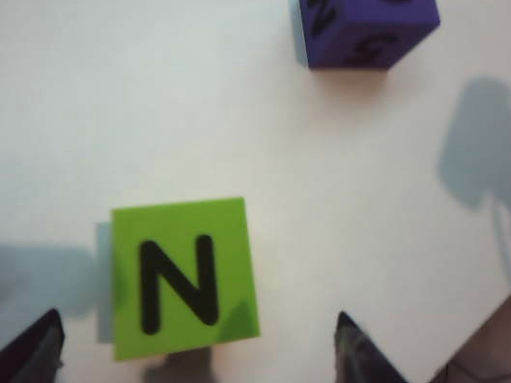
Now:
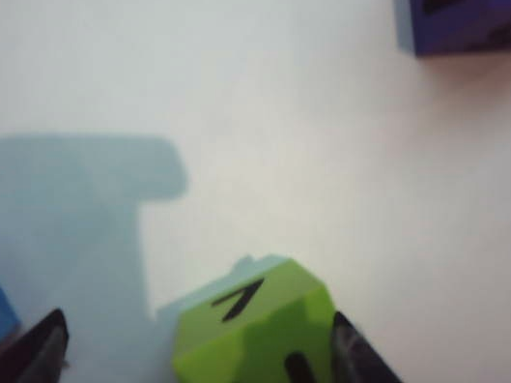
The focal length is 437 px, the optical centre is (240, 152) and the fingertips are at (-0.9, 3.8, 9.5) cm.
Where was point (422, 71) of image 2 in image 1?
[313, 79]
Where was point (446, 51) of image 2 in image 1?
[330, 66]
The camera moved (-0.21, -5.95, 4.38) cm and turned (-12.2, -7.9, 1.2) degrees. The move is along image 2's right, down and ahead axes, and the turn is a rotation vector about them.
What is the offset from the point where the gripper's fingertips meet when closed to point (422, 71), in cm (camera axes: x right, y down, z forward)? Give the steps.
In image 1: (313, 79)
Lens distortion: small
Corrected for the turn = (313, 79) rotated by (12.2, 7.9, -1.2) degrees = (381, -29)
Parallax in y = -29 − 71 = -100 px
Pixels from centre = -29 − 152 = -181 px
Depth = (focal length × move down − pixels from centre × move ahead) / parallax = (437 × (-5.95) − (-181) × 4.38) / (-100) = (-2600.15 − (-792.78)) / (-100) = -1807.37 / (-100) = 18.1 cm
Right of the camera = (x − centre x) × depth / focal length = (422 − 240) × 18.1 / 437 = 7.5 cm
Down from the camera = (y − centre y) × depth / focal length = (71 − 152) × 18.1 / 437 = -3.4 cm
From the fingertips = (right, down, depth) − fingertips = (7.5, -3.4, 18.1) − (-0.9, 3.8, 9.5) = (8.4, -7.2, 8.6) cm
Between the fingers? no
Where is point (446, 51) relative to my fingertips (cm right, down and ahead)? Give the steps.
In image 1: (330, 66)
Lens distortion: small
Corrected for the turn = (330, 66) rotated by (12.2, 7.9, -1.2) degrees = (401, -45)
Parallax in y = -45 − 51 = -96 px
Pixels from centre = -45 − 152 = -197 px
Depth = (focal length × move down − pixels from centre × move ahead) / parallax = (437 × (-5.95) − (-197) × 4.38) / (-96) = (-2600.15 − (-862.86)) / (-96) = -1737.29 / (-96) = 18.1 cm
Right of the camera = (x − centre x) × depth / focal length = (446 − 240) × 18.1 / 437 = 8.5 cm
Down from the camera = (y − centre y) × depth / focal length = (51 − 152) × 18.1 / 437 = -4.2 cm
From the fingertips = (right, down, depth) − fingertips = (8.5, -4.2, 18.1) − (-0.9, 3.8, 9.5) = (9.4, -8.0, 8.6) cm
Between the fingers? no
